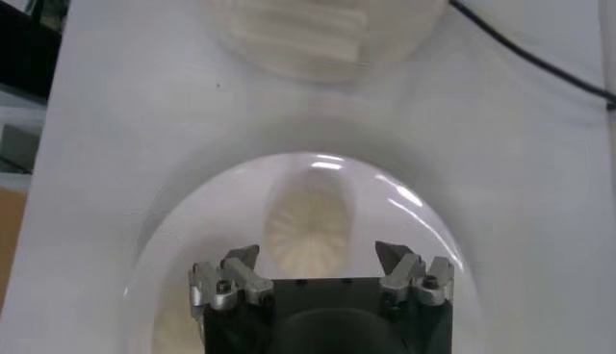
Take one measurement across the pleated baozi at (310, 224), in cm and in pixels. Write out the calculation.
Real size ≈ 8.1 cm
Edges: (265, 224), (350, 224)
Apparent size = 350 - 265 = 85 px
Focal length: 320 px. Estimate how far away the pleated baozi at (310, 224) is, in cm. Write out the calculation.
Distance from the camera = focal length · real size / apparent size = 320 · 8.1 / 85 = 30.5 cm
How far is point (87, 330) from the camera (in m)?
0.277
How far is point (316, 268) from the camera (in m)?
0.299
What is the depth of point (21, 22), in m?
0.660
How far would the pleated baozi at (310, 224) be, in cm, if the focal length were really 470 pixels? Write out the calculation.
Distance from the camera = focal length · real size / apparent size = 470 · 8.1 / 85 = 44.8 cm
